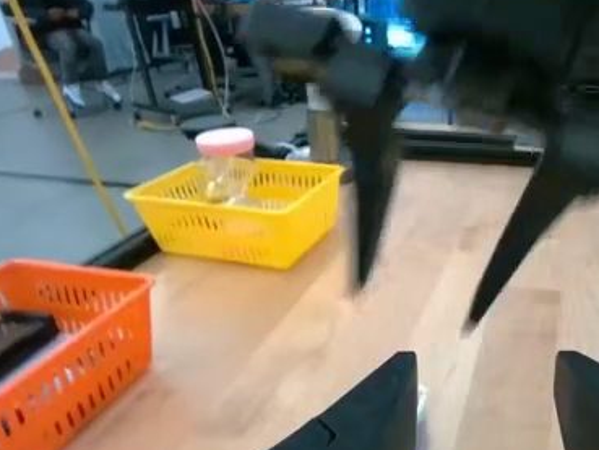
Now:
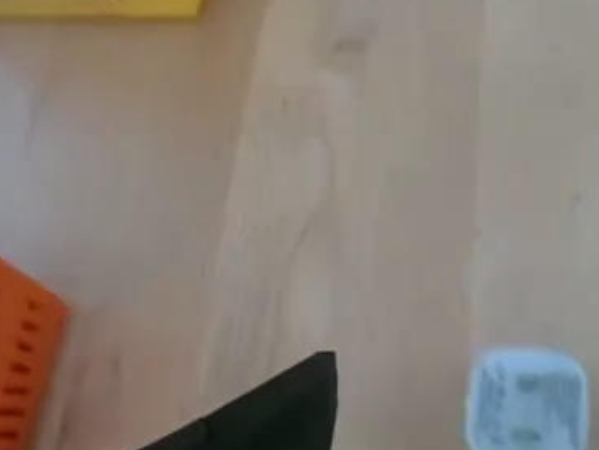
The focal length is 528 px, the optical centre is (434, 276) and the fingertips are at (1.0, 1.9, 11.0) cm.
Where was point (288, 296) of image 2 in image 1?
[282, 380]
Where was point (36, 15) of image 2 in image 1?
[204, 258]
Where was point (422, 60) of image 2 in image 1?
[394, 303]
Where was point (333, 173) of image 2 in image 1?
[329, 337]
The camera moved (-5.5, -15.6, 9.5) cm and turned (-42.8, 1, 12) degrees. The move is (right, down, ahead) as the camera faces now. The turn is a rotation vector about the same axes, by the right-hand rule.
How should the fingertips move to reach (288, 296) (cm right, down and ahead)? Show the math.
Same point in image 1: (282, 380)
Lens distortion: small
Without the rotation = (282, 380) rotated by (42.8, -1, -12) degrees = (233, -8)
Disparity in y = -8 − 296 = -304 px
Pixels from centre = -8 − 276 = -284 px
Depth = (focal length × move down − pixels from centre × move ahead) / disparity = (528 × (-15.6) − (-284) × 9.5) / (-304) = (-8236.8 − (-2698)) / (-304) = -5538.8 / (-304) = 18.2 cm
Right of the camera = (x − centre x) × depth / focal length = (288 − 434) × 18.2 / 528 = -5.0 cm
Down from the camera = (y − centre y) × depth / focal length = (296 − 276) × 18.2 / 528 = 0.7 cm
Offset = (right, down, depth) − fingertips = (-5.0, 0.7, 18.2) − (1.0, 1.9, 11.0) = (-6.0, -1.2, 7.2) cm
Would closing now pinch that exact spot? no
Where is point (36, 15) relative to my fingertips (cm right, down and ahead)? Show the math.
Same point in image 1: (204, 258)
Lens distortion: small
Without the rotation = (204, 258) rotated by (42.8, -1, -12) degrees = (59, -162)
Disparity in y = -162 − 15 = -177 px
Pixels from centre = -162 − 276 = -438 px
Depth = (focal length × move down − pixels from centre × move ahead) / disparity = (528 × (-15.6) − (-438) × 9.5) / (-177) = (-8236.8 − (-4161)) / (-177) = -4075.8 / (-177) = 23.0 cm
Right of the camera ≈ -17.6 cm
Down from the camera ≈ -11.5 cm
Offset = (right, down, depth) − fingertips = (-17.6, -11.5, 23.0) − (1.0, 1.9, 11.0) = (-18.6, -13.4, 12.0) cm
Would closing now pinch that exact spot? no
